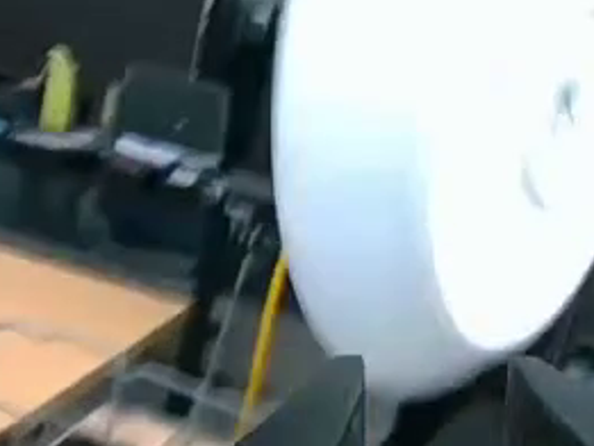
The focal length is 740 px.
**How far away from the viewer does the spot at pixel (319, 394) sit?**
0.09 meters.

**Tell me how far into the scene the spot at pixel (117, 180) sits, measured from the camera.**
2.10 meters.

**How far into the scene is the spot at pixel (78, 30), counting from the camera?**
3.46 meters.

